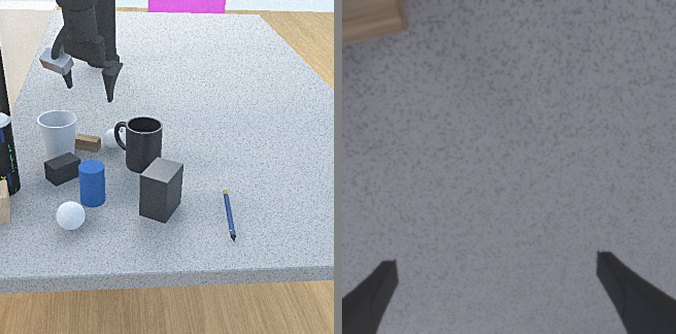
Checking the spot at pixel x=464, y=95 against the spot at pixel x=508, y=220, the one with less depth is the spot at pixel x=464, y=95.
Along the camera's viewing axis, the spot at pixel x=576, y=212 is 22cm out.
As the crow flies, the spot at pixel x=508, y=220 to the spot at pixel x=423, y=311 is 11cm.
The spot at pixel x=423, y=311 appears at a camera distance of 24cm.
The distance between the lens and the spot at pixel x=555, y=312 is 27cm.
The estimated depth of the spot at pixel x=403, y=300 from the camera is 23cm.
